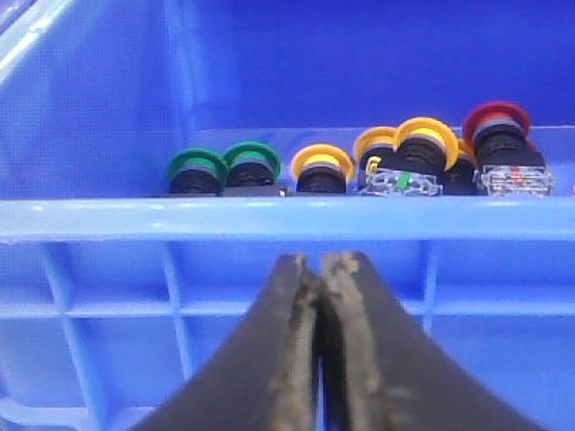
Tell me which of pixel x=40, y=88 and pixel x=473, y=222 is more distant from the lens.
pixel x=40, y=88
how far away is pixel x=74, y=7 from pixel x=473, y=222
~20.6 cm
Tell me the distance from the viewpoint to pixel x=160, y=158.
~41.1 cm
